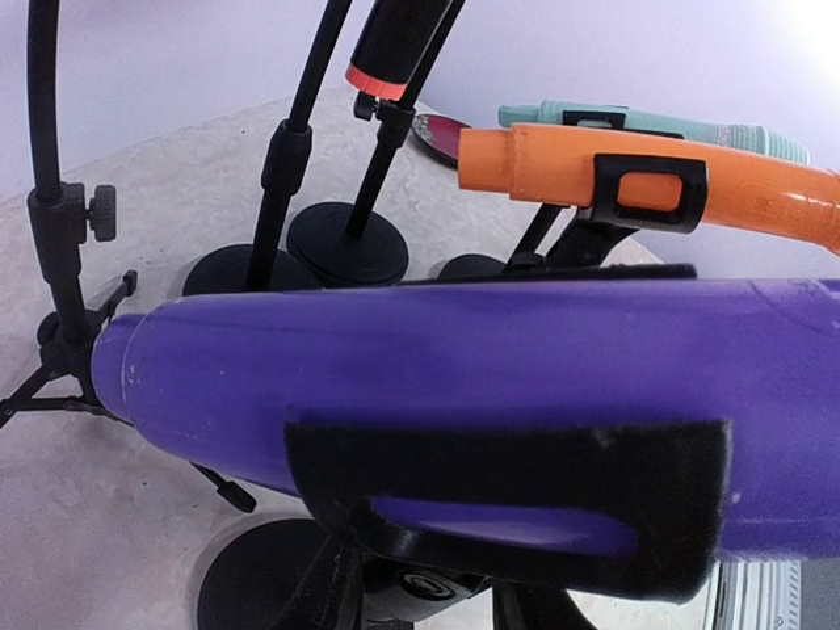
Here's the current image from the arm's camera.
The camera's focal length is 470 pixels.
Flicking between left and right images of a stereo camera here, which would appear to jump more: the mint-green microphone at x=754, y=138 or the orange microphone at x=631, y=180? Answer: the orange microphone
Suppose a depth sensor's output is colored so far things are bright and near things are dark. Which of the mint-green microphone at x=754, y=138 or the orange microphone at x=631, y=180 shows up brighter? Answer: the mint-green microphone
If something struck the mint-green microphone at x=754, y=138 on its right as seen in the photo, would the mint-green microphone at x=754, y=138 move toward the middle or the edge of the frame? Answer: the middle
